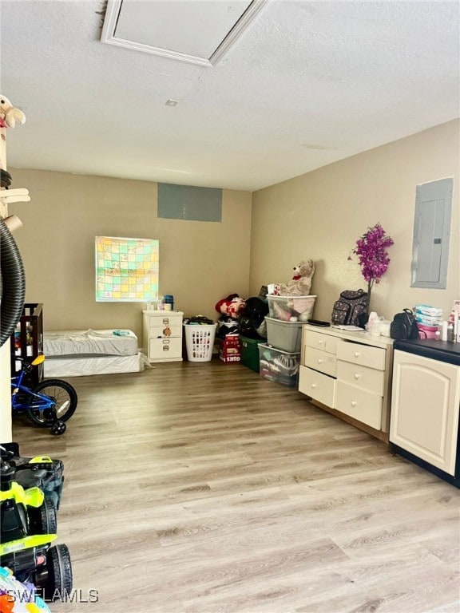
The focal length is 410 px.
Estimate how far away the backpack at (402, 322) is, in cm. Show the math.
Edges: (404, 308), (404, 340)
True span: about 23.1 cm
Apparent span = 340 - 308 = 32 px
Depth = focal length * true span / apparent span = 410 * 23.1 / 32 = 296.0 cm
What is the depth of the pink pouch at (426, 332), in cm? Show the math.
Edges: (418, 331), (438, 331)
True span: about 14.7 cm
Apparent span = 438 - 418 = 20 px
Depth = focal length * true span / apparent span = 410 * 14.7 / 20 = 301.4 cm
